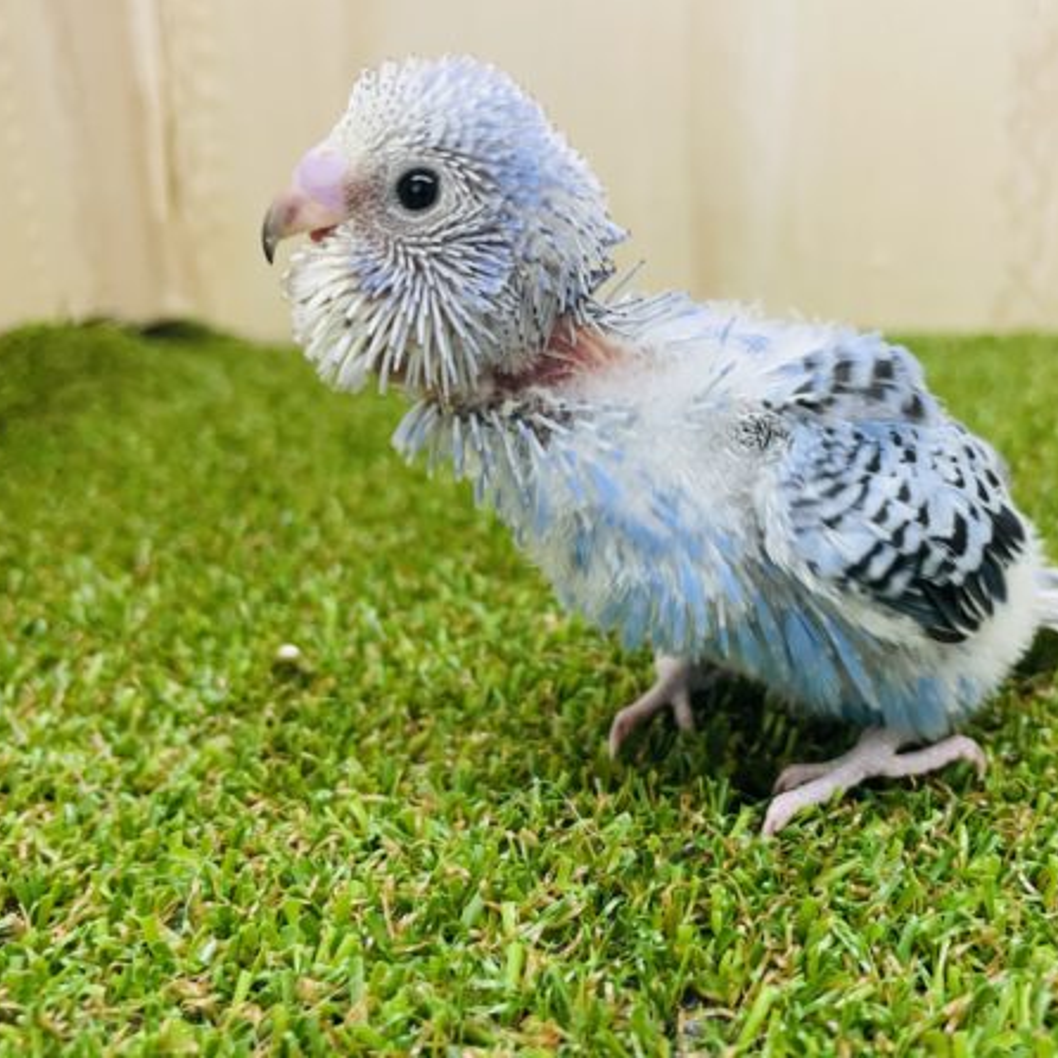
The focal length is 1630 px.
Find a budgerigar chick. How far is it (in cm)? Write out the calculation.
Location: (670, 435)
Edge pixels: (314, 150), (990, 691)
Apparent size = √((990 − 314)² + (691 − 150)²) = 866 px
Physical size ≈ 9.8 cm
Distance from the camera = focal length × physical size ÷ apparent size = 1630 × 9.8 ÷ 866 = 18.4 cm
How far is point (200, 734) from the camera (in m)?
0.213
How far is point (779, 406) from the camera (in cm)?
18.7
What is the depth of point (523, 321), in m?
0.182
